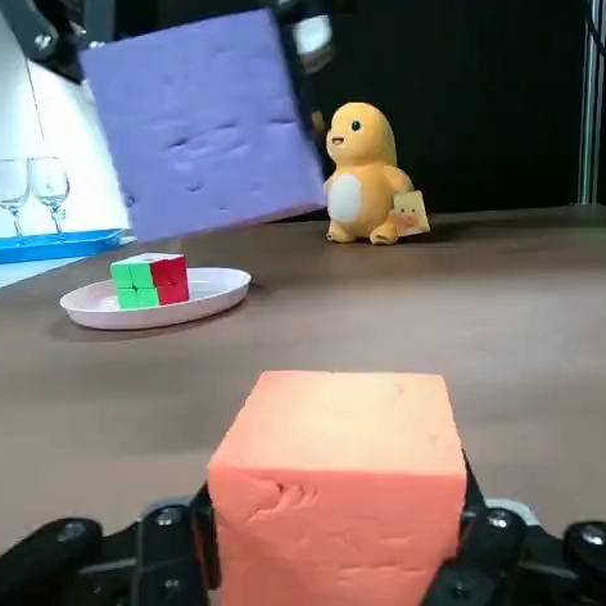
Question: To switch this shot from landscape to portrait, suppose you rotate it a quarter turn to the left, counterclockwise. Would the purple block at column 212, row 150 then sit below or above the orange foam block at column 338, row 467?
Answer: below

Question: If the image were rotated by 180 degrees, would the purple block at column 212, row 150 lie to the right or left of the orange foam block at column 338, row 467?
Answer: right

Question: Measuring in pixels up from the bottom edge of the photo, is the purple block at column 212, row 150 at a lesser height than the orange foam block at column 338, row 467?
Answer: no

